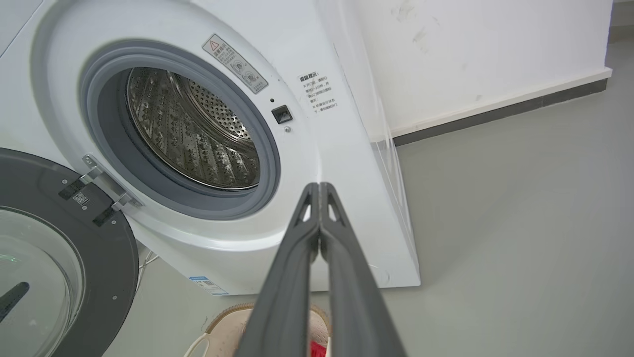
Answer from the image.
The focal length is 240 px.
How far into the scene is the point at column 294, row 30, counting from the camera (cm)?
about 24.5 cm

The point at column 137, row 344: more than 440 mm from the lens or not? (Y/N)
Y

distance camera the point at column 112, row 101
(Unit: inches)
about 16.2 in

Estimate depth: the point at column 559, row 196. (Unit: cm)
about 55.7 cm

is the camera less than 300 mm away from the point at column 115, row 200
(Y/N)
N

